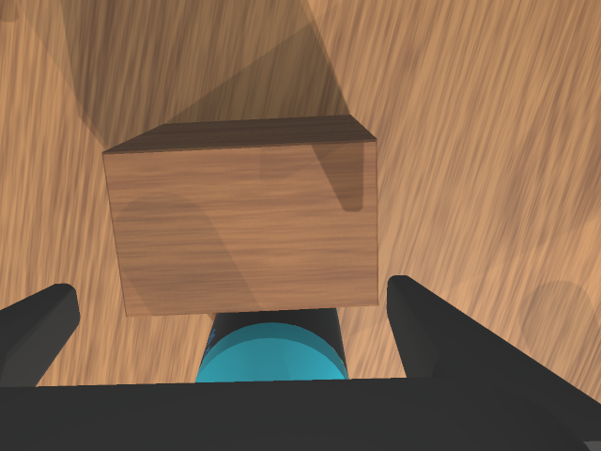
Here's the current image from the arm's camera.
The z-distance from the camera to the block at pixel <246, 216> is 0.161 m.
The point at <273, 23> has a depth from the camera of 0.221 m.
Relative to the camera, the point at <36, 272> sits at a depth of 0.249 m.
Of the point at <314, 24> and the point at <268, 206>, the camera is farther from the point at <314, 24>.
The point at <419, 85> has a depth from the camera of 0.228 m.
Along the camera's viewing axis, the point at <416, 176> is 0.239 m out.
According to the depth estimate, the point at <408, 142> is 0.235 m from the camera.
